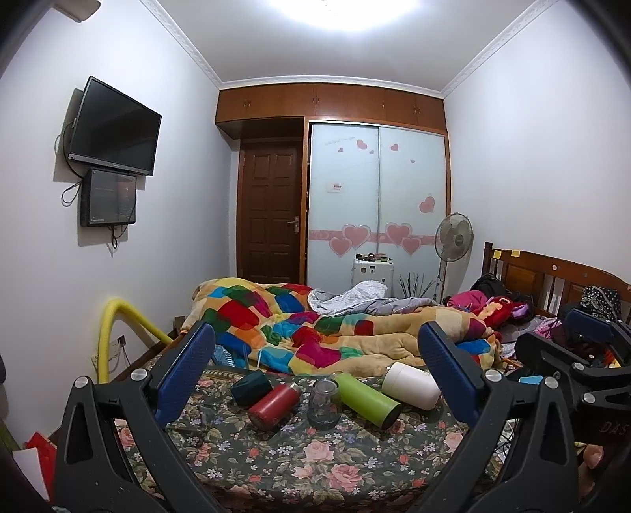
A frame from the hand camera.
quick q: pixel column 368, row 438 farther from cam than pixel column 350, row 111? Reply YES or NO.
NO
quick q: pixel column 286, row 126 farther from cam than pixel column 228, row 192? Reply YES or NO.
NO
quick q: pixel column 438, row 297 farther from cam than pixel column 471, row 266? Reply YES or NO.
YES
